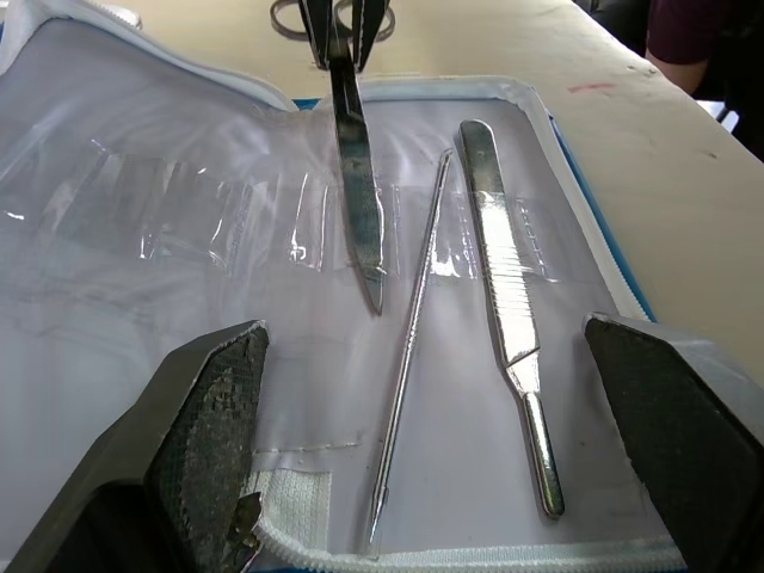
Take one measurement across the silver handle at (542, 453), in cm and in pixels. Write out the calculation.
Physical span ≈ 2.3 cm
Edge pixels: (530, 392), (556, 518)
Apparent span = sqrt((556 - 530)^2 + (518 - 392)^2) = 129 px
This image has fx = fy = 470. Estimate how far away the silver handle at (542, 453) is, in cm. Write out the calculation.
Distance = focal length * physical span / apparent span = 470 * 2.3 / 129 = 8.4 cm
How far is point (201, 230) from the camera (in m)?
0.124
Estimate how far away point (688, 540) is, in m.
0.066
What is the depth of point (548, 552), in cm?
7.3
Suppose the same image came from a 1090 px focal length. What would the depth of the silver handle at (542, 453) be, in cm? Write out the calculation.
Distance = focal length * physical span / apparent span = 1090 * 2.3 / 129 = 19.4 cm
